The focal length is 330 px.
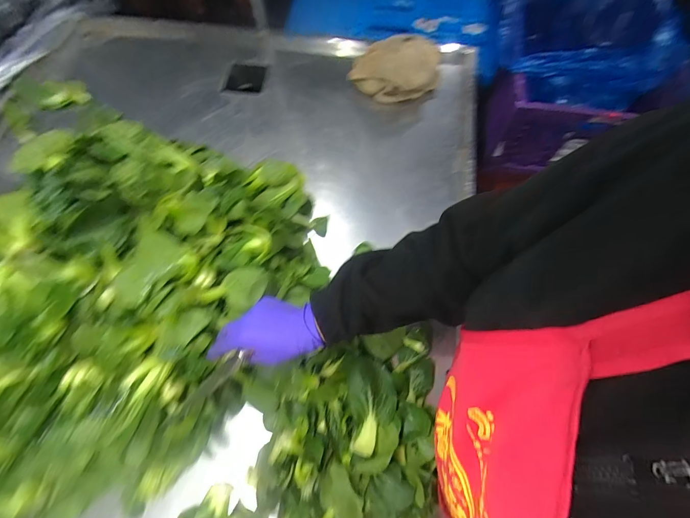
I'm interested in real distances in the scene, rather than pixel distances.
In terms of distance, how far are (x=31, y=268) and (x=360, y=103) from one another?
674 millimetres

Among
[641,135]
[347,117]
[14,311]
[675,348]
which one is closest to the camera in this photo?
[675,348]

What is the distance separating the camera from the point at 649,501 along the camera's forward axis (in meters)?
0.158

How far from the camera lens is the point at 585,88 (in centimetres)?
83.1

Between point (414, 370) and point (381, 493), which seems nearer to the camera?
point (381, 493)

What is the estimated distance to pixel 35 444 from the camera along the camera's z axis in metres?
0.411

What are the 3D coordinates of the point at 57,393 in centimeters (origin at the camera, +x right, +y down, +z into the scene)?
(-35.8, 16.7, 41.2)

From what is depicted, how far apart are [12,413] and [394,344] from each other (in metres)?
0.503

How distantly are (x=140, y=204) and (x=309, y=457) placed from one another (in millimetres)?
442

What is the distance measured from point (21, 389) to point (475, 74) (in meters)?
1.074

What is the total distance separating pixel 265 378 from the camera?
0.538 meters

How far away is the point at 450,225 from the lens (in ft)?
1.298

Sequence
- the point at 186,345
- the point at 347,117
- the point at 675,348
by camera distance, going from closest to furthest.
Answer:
1. the point at 675,348
2. the point at 186,345
3. the point at 347,117

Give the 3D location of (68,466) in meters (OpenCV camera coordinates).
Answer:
(-0.355, 0.266, 0.426)

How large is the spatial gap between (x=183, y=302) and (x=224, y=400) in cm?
16.4

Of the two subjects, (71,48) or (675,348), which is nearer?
(675,348)

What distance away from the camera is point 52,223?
43.1 cm

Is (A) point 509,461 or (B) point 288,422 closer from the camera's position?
(A) point 509,461

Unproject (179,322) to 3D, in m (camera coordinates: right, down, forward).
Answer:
(-0.251, 0.097, 0.504)

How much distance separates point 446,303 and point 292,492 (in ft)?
1.155

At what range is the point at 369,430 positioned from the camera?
48.3cm

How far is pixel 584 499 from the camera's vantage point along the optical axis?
181mm

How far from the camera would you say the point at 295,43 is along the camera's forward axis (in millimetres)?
869
